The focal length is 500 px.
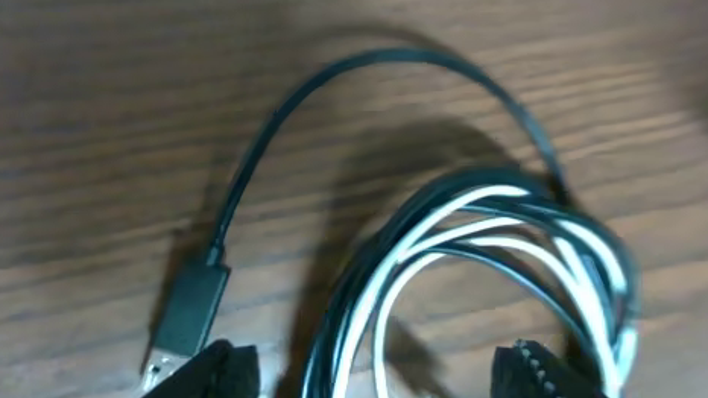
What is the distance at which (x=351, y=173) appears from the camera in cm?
16.4

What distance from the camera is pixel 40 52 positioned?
0.138m

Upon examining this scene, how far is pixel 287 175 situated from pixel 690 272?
181mm

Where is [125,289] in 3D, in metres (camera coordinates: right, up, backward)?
(-0.065, -0.026, -0.144)

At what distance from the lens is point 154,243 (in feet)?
0.479

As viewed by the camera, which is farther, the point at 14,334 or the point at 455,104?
the point at 455,104

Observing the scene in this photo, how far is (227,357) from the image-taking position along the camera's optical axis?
9.2 centimetres

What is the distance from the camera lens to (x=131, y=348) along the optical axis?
14.4 cm

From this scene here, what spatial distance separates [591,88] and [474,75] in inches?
2.13

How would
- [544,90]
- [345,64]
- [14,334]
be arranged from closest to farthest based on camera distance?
1. [14,334]
2. [345,64]
3. [544,90]

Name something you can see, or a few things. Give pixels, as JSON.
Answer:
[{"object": "cables", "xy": [497, 271]}]

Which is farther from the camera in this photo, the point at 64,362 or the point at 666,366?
the point at 666,366

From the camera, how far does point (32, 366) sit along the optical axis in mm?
137

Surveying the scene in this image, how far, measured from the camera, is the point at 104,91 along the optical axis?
143mm

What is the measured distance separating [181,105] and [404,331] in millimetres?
102

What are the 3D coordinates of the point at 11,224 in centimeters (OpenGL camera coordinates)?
(-9.2, -0.7, -13.6)

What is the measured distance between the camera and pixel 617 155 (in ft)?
0.647

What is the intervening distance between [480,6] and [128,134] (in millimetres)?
128
